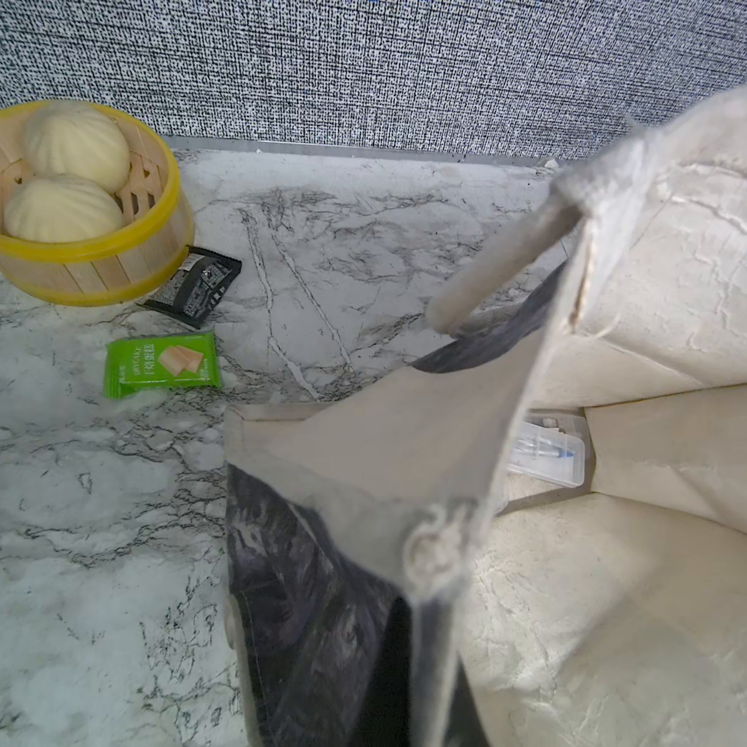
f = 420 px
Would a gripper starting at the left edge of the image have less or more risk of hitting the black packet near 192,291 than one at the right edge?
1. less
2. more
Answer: 2.
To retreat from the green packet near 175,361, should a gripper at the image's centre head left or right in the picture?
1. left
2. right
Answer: 2.
